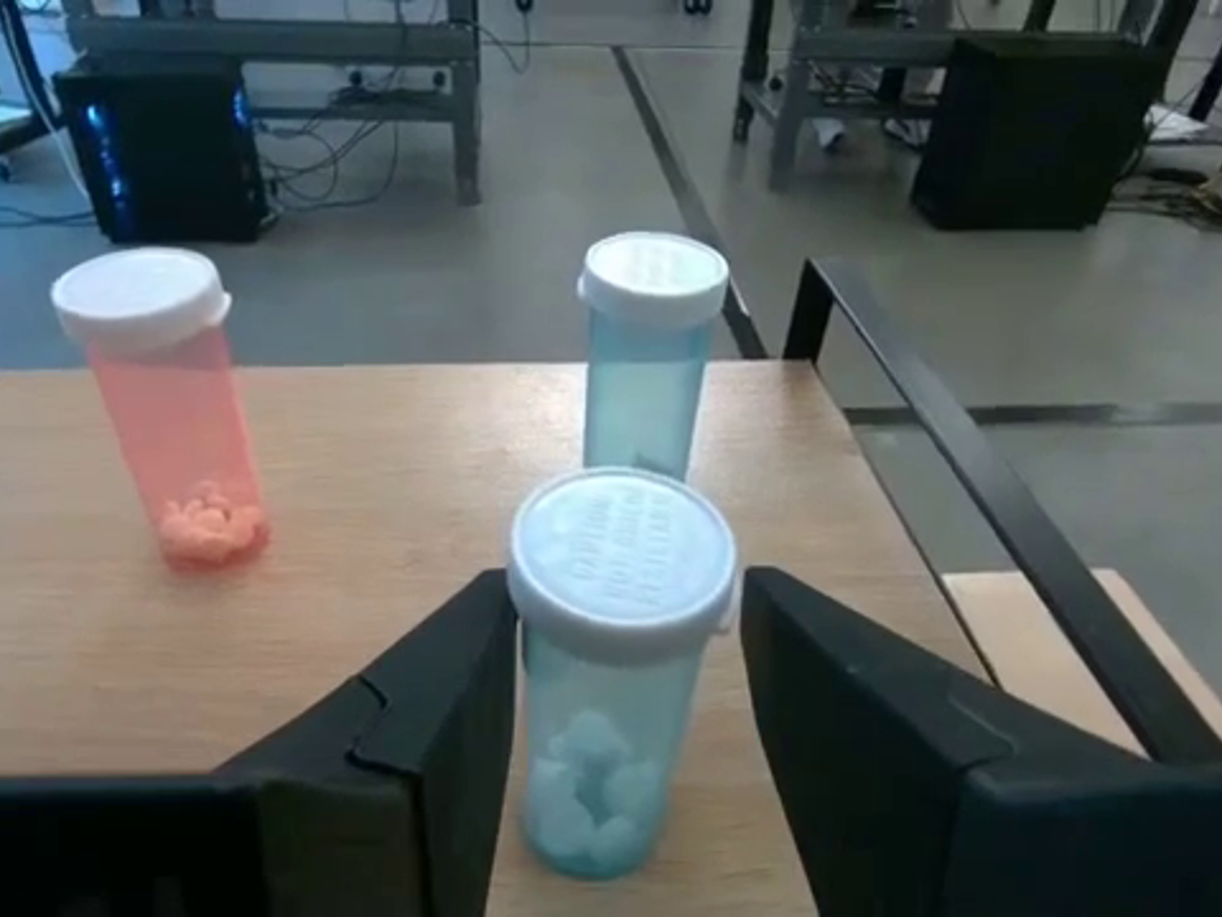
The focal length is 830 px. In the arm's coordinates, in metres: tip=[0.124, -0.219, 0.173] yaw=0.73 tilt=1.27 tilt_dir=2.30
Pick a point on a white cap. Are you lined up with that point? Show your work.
White cap: at (619, 554)
Where the gripper would land, going straight down: (643, 600)
Error right in the picture ≈ -0.005 m
Error up in the picture ≈ -0.008 m (measured parallel to the ground, though from here the point appears above the landing spot)
Picture right, in the arm's axes = (cos(yaw), sin(yaw)) = (cos(0.73), sin(0.73)) = (0.745, 0.667)
Picture up, in the arm's axes = (-sin(yaw), cos(yaw)) = (-0.667, 0.745)
Move = error right · picture right + error up · picture up = -0.005 · (0.745, 0.667) + (-0.008) · (-0.667, 0.745) = (0.002, -0.009) m
Goal = tip + move = (0.124, -0.219) + (0.002, -0.009) = (0.126, -0.228) m
Length of the move = √(0.002² + (-0.009)²) = 0.009 m
Lined up (within 0.02 m)? 0.009 < 0.02, so yes
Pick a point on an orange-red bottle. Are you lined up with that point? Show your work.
Orange-red bottle: at (171, 406)
Where the gripper would land, going straight down: (643, 600)
Error right in the picture ≈ -0.080 m
Error up in the picture ≈ 0.047 m
Picture right, in the arm's axes = (cos(yaw), sin(yaw)) = (cos(0.73), sin(0.73)) = (0.745, 0.667)
Picture up, in the arm's axes = (-sin(yaw), cos(yaw)) = (-0.667, 0.745)
Move = error right · picture right + error up · picture up = -0.080 · (0.745, 0.667) + 0.047 · (-0.667, 0.745) = (-0.091, -0.018) m
Goal = tip + move = (0.124, -0.219) + (-0.091, -0.018) = (0.033, -0.237) m
Length of the move = √((-0.091)² + (-0.018)²) = 0.093 m
Lined up (within 0.02 m)? 0.093 ≥ 0.02, so no
